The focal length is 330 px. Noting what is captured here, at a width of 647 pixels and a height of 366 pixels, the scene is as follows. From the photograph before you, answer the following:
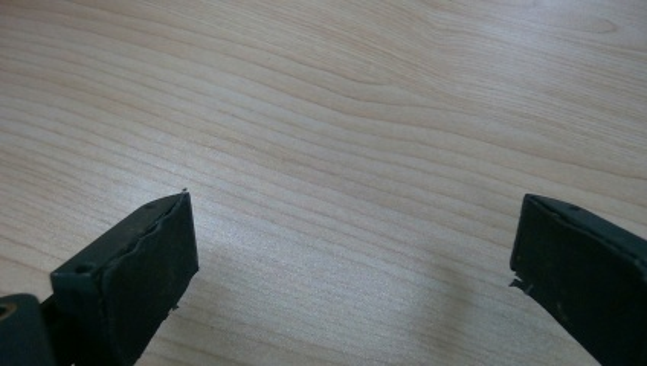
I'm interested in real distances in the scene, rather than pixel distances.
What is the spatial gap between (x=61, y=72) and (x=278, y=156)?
0.11 meters

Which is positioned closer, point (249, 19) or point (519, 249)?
point (519, 249)

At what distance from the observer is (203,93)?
0.491 ft

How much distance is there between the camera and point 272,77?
0.16m

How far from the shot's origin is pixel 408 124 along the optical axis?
0.15 m

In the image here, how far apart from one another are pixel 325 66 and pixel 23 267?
144 mm

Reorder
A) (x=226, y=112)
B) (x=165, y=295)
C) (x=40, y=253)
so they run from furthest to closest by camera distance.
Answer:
(x=226, y=112) > (x=40, y=253) > (x=165, y=295)

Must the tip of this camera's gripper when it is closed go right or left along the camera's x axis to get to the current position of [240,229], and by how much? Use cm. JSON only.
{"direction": "left", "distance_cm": 4.0}

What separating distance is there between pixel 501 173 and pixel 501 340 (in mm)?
68

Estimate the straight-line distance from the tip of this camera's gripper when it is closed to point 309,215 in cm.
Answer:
2.2

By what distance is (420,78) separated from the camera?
163mm

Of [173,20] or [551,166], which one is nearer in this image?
[551,166]

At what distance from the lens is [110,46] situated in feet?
0.52

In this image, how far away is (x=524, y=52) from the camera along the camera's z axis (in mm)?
177

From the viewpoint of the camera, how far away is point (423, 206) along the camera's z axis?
0.438 ft

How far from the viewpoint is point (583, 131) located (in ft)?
0.52

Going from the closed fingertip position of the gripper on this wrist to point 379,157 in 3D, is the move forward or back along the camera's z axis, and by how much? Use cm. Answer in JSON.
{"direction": "forward", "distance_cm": 3.0}

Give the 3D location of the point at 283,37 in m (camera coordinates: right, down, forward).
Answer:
(-0.020, -0.074, 0.169)

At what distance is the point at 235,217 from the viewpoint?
126 millimetres

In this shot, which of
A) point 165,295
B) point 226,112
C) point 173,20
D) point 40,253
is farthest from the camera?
point 173,20

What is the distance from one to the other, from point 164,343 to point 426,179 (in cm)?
11.3

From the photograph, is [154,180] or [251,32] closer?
[154,180]

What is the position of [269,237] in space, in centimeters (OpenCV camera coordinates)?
(-2.0, 2.0, 12.3)

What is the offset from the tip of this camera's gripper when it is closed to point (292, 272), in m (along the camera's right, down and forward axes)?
(-0.020, 0.025, 0.006)

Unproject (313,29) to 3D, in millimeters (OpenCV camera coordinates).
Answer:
(-5, -80, 173)

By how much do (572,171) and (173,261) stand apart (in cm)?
16.3

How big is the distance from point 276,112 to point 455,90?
0.09 meters
